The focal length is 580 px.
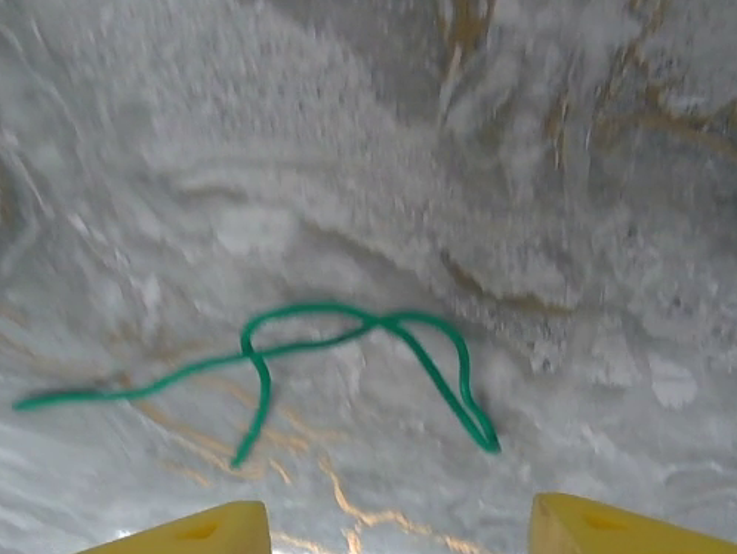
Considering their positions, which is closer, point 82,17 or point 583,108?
point 583,108

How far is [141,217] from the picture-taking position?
0.176 m

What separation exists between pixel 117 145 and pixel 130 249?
0.031 m

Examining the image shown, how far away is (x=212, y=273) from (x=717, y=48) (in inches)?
6.01

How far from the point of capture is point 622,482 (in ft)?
0.508

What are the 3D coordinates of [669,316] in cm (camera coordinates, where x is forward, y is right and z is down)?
(15.3, 8.2, 1.1)

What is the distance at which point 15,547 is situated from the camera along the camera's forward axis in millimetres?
183

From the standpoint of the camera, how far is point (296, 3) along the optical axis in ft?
0.555

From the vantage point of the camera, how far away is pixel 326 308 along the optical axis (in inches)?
6.60

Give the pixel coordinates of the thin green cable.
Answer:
(347,335)

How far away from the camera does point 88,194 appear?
0.587ft

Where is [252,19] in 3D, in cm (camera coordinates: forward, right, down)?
(17.1, -3.3, -7.4)

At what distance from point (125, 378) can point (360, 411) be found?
7.3cm

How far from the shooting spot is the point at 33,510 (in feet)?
0.596

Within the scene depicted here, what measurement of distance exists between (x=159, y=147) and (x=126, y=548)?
0.129 m

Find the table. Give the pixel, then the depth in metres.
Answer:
(687, 157), 0.153 metres

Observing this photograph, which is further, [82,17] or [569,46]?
[82,17]

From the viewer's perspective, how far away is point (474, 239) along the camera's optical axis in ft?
0.529
